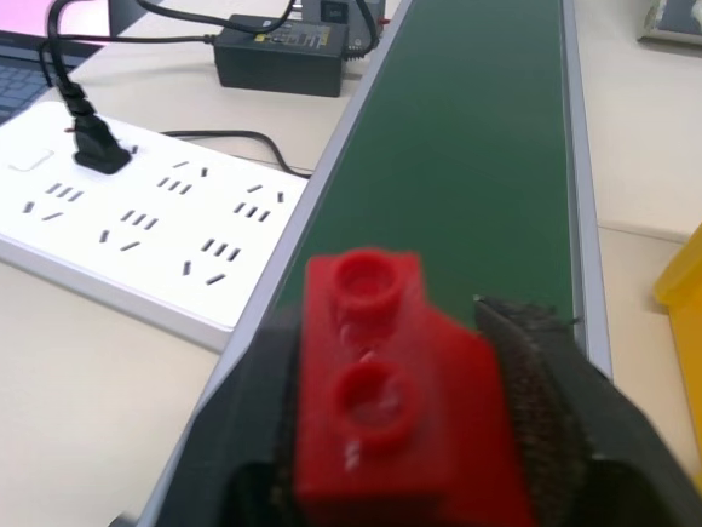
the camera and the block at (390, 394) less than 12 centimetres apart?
yes

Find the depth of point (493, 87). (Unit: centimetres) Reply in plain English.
The distance between the lens and point (493, 87) is 21.6 centimetres.

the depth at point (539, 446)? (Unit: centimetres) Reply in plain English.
The camera is separated from point (539, 446) by 6.8 centimetres.

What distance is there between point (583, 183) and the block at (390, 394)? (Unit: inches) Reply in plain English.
The Euclidean distance from point (583, 183) to the block at (390, 394) measures 5.5 inches.

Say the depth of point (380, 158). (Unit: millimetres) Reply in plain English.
Relative to the camera, point (380, 158) sits at a depth of 178 millimetres.

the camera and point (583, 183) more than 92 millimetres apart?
yes

